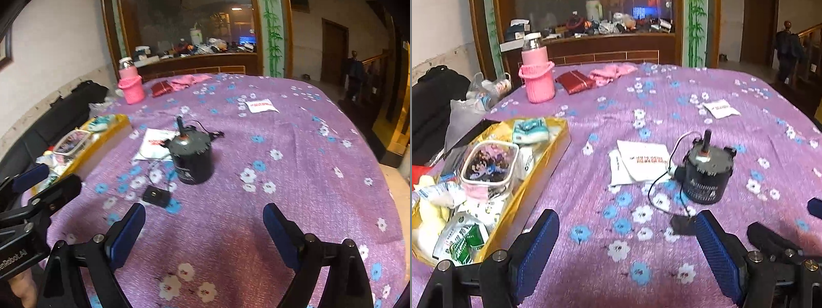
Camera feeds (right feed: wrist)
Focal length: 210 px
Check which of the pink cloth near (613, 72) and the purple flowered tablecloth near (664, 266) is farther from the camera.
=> Of the pink cloth near (613, 72) and the purple flowered tablecloth near (664, 266), the camera is farther from the pink cloth.
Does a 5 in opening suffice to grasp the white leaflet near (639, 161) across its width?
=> yes
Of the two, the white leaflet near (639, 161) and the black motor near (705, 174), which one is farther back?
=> Depth comparison of the white leaflet near (639, 161) and the black motor near (705, 174): the farther is the white leaflet.
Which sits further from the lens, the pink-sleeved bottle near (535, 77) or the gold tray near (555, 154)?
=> Of the gold tray near (555, 154) and the pink-sleeved bottle near (535, 77), the more distant from the viewpoint is the pink-sleeved bottle.
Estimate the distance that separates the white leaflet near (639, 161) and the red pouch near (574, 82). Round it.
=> The white leaflet near (639, 161) and the red pouch near (574, 82) are 16 in apart.
